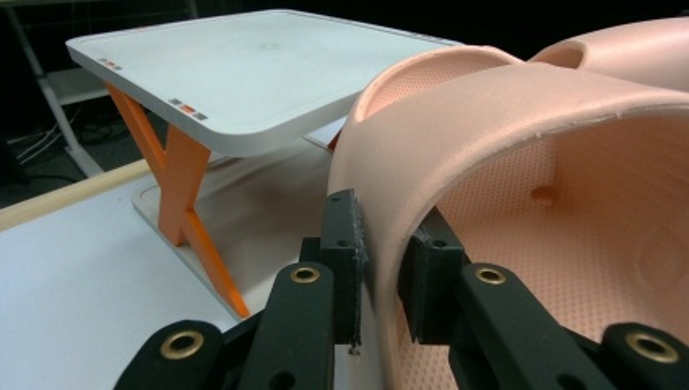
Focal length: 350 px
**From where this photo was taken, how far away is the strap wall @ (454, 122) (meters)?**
~0.089 m.

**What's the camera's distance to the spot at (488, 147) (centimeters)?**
~7.8 cm.

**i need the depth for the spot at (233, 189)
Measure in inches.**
~15.6 in.

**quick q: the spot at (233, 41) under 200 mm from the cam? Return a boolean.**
False

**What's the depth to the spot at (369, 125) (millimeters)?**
~134 mm.

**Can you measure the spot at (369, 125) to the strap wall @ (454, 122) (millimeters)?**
~49 mm.

